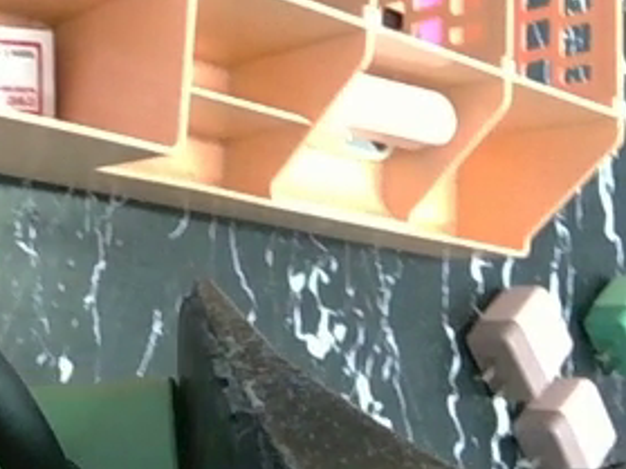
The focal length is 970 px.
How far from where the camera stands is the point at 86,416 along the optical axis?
0.388 ft

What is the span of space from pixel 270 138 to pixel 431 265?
0.16 m

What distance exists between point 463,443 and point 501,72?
0.20m

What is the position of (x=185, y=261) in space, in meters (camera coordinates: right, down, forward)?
(-0.054, 0.011, 0.404)

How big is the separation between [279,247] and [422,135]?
8.0 cm

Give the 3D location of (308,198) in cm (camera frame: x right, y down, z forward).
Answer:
(-0.4, -1.5, 42.1)

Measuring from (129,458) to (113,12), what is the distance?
0.790 ft

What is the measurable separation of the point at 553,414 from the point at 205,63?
265 mm

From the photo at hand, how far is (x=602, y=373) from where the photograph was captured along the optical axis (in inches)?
23.96

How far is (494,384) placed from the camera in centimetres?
52.8

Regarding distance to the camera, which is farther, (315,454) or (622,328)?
(622,328)

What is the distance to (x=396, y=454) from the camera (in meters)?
0.08

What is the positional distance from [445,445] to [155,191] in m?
0.22

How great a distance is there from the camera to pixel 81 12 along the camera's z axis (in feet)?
1.12

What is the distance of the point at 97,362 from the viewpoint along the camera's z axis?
0.37 metres

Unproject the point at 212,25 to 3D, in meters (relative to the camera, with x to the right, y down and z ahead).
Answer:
(-0.038, -0.077, 0.357)

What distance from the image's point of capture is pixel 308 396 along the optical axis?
0.10m

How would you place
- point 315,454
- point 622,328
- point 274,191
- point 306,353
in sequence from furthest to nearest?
point 622,328 > point 306,353 > point 274,191 > point 315,454

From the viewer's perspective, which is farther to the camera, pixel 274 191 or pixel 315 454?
pixel 274 191

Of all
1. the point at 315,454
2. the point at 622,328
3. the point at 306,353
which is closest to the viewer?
the point at 315,454

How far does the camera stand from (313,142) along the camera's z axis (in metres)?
0.41

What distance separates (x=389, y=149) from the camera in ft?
1.45
